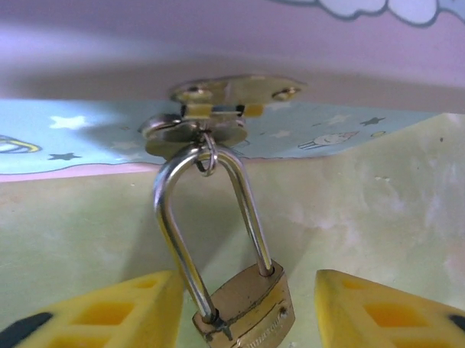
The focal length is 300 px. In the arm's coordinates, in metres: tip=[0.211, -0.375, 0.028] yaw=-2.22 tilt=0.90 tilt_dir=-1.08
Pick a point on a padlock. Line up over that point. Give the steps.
Padlock: at (247, 317)
Going straight down, the gripper lands at: (248, 265)
Offset right in the image ≈ -0.004 m
Offset up in the image ≈ -0.013 m
Image right, in the arm's axes = (cos(yaw), sin(yaw)) = (cos(-2.22), sin(-2.22)) = (-0.605, -0.797)
Image up, in the arm's axes = (-sin(yaw), cos(yaw)) = (0.797, -0.605)
Move = offset right * image right + offset up * image up = -0.004 * (-0.605, -0.797) + (-0.013) * (0.797, -0.605) = (-0.008, 0.011) m
New position = tip + move = (0.211, -0.375) + (-0.008, 0.011) = (0.203, -0.364) m
Length of the move = sqrt((-0.008)^2 + 0.011^2) = 0.014 m
Lined up before moving (within 0.02 m)? 0.014 < 0.02, so yes
